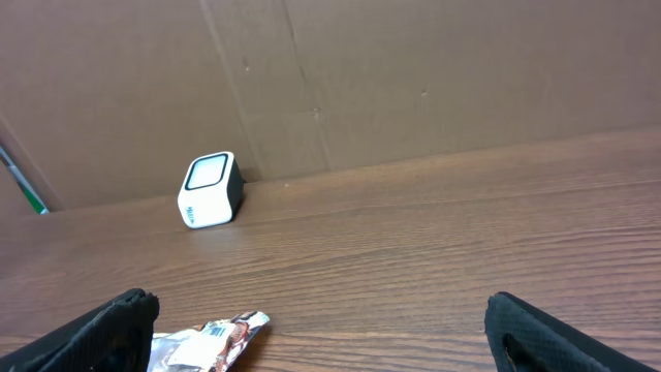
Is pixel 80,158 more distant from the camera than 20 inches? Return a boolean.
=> True
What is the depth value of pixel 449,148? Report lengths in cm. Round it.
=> 59 centimetres
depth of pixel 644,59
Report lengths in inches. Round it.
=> 19 inches
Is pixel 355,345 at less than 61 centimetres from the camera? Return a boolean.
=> True
